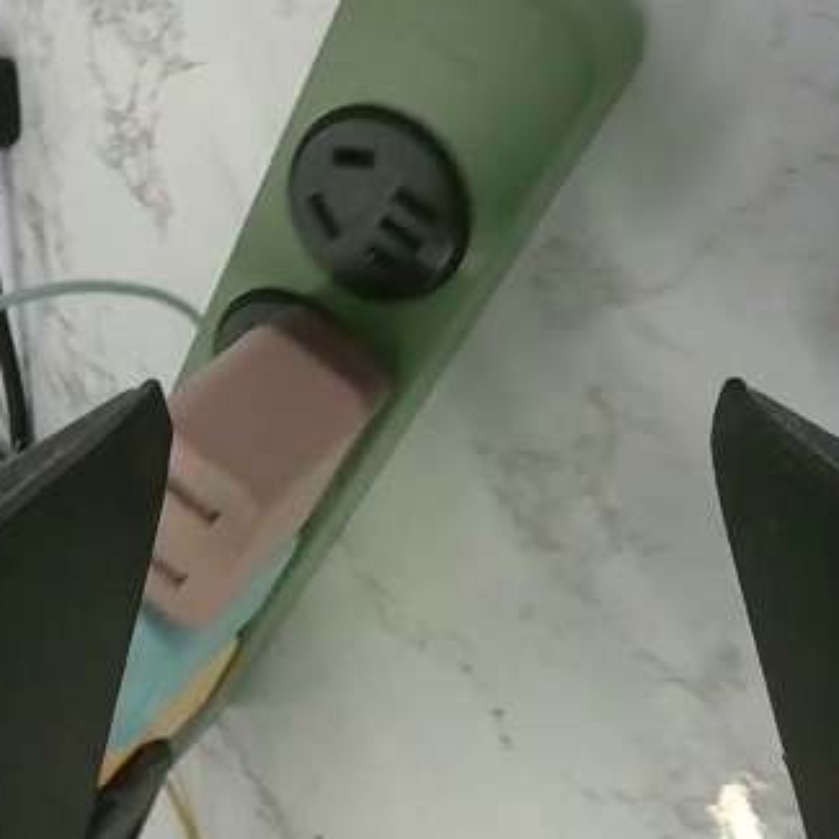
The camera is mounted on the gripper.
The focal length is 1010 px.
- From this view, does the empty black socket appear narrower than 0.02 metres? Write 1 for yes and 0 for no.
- 0
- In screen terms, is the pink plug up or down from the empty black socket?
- down
